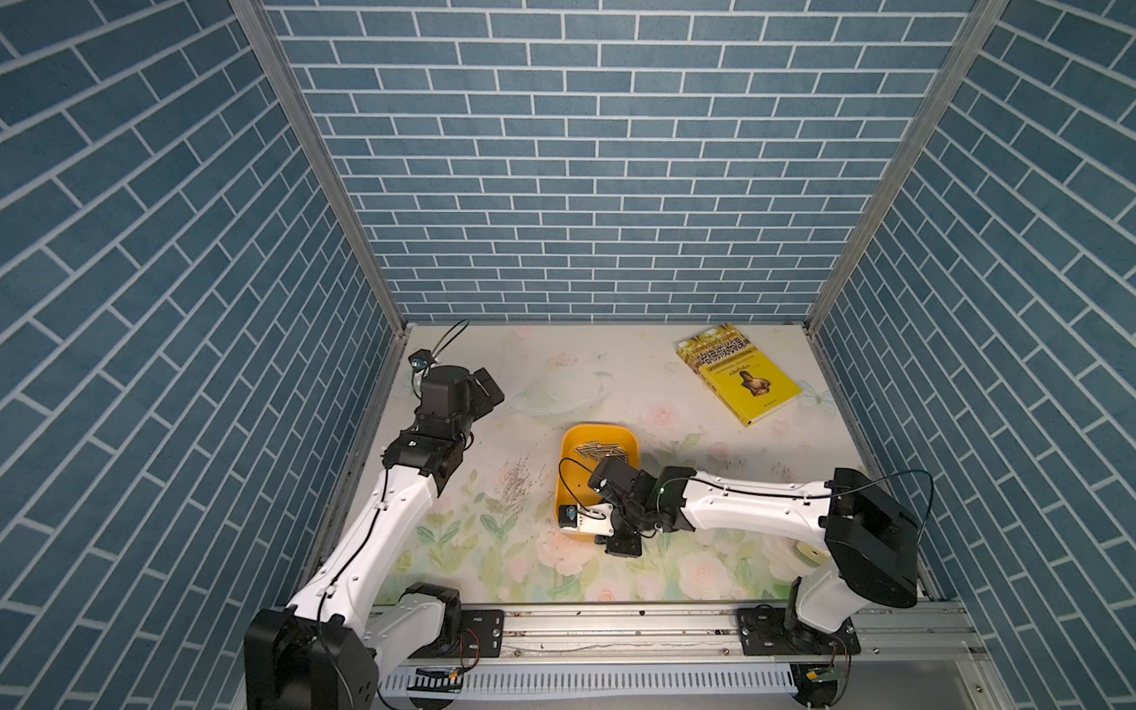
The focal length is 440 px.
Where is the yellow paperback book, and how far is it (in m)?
(754, 389), 1.054 m
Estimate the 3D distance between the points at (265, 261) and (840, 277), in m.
1.271
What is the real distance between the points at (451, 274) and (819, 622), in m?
1.050
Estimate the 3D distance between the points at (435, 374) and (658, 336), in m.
0.730
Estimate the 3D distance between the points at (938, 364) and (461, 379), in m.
0.874
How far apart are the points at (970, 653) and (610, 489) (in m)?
0.690
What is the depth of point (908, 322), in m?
0.909
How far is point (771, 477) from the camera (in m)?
0.952
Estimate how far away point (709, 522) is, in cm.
56.7
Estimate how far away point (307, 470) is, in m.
0.867
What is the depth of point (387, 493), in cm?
50.3
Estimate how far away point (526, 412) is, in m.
1.056
